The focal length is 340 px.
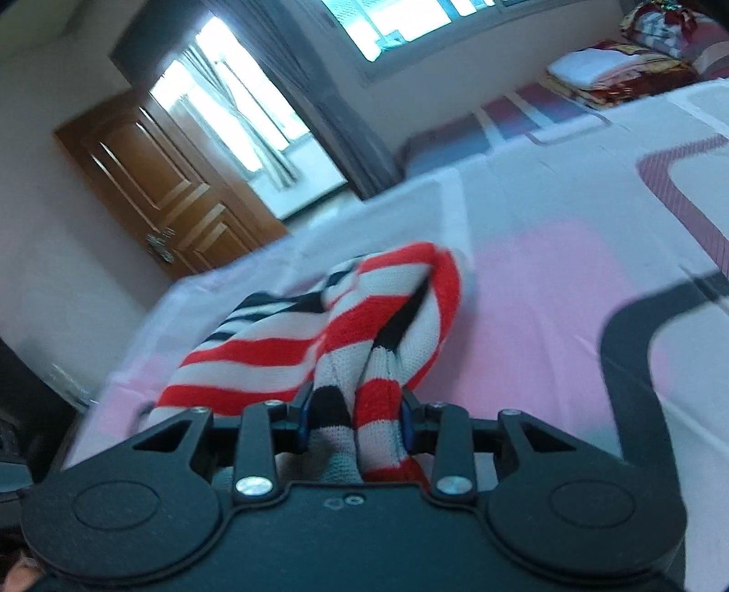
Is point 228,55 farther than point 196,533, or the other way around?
point 228,55

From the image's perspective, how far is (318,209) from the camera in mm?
3445

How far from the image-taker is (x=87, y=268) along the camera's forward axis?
1346mm

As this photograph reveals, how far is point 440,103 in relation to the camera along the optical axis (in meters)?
1.457

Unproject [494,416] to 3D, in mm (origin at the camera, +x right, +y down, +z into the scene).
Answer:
(68, 53, 154)

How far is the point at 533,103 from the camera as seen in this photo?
1115 mm

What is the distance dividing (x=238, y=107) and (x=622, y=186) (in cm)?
376.5

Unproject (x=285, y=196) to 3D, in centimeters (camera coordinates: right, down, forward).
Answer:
(-79.1, -123.4, 349.8)

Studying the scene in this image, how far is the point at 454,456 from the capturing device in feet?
0.219

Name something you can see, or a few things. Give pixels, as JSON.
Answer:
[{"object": "sock", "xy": [319, 332]}]

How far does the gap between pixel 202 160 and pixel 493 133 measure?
178.6 centimetres

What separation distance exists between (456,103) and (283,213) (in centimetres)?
241.1

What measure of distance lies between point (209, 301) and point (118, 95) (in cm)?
203.2

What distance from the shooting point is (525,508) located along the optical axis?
0.154 feet

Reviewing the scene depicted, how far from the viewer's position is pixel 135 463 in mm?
54

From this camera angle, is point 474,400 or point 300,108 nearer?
point 474,400

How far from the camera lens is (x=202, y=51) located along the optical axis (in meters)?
2.548

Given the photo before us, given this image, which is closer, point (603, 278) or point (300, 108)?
point (603, 278)
